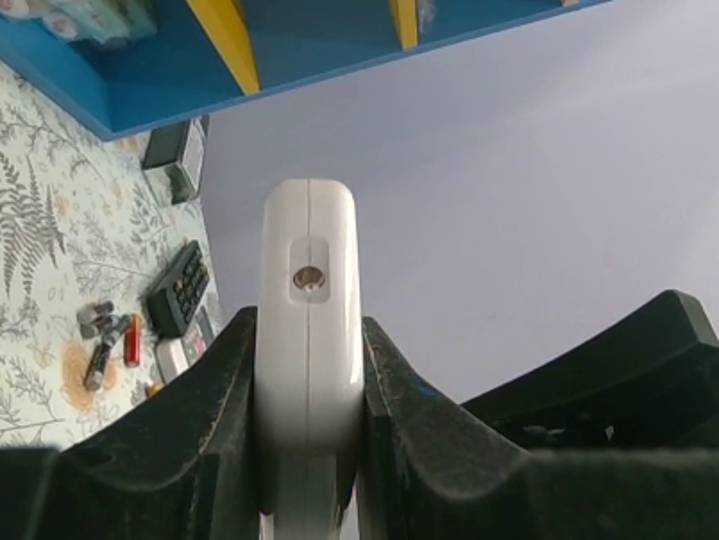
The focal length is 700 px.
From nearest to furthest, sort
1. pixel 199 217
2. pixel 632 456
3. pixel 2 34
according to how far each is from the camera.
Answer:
pixel 632 456, pixel 2 34, pixel 199 217

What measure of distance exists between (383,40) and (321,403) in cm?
50.2

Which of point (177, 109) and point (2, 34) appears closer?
point (2, 34)

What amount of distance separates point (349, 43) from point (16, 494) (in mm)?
570

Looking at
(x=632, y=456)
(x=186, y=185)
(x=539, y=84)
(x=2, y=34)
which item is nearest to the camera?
(x=632, y=456)

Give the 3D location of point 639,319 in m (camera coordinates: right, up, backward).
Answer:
(0.083, -0.014, -0.214)

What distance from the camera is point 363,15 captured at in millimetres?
569

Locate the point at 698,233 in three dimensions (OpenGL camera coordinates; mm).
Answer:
(395, 44, -840)

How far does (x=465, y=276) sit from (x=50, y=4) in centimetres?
56.4

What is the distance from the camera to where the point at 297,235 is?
0.117m

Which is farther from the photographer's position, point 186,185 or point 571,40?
point 571,40

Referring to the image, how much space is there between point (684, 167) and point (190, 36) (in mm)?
602

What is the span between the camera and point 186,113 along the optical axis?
57.4cm

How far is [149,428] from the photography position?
0.084 meters

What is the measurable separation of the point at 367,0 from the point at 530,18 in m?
0.131

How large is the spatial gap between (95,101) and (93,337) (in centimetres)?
20.0

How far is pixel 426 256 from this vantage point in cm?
86.8

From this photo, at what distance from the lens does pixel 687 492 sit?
3.4 centimetres

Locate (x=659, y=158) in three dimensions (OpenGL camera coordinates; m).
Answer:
(0.360, 0.135, -0.860)

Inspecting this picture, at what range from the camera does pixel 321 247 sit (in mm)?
116

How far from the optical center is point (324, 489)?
11.3cm

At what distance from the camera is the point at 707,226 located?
84.1cm

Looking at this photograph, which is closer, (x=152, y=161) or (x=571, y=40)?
(x=152, y=161)
